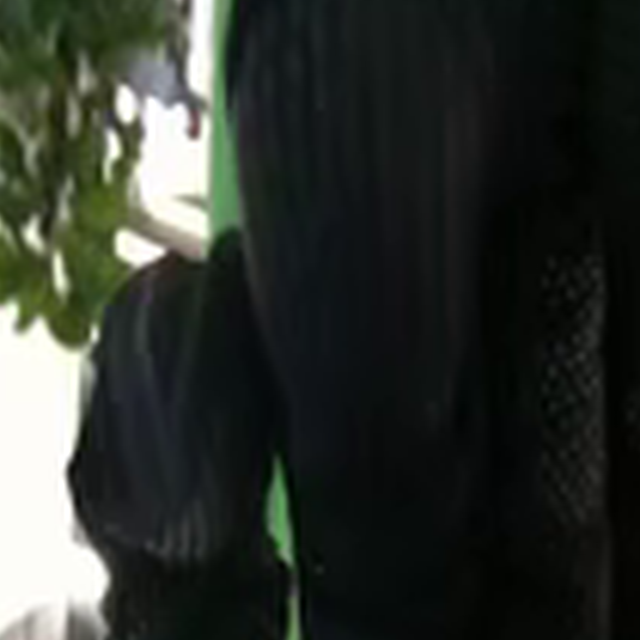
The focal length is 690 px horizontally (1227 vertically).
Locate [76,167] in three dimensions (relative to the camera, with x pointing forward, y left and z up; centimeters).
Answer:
(298.3, 94.1, 33.3)

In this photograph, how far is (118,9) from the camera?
280.0cm

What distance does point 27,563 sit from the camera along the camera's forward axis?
3.29 meters

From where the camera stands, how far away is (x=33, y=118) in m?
2.84

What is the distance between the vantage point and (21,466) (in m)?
3.20

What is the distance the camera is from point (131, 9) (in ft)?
9.22

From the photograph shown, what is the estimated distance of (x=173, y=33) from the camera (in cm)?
294.9

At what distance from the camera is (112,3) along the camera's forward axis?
2.80 metres

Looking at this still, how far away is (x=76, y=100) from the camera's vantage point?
9.580ft

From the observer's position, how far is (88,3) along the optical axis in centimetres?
277.9
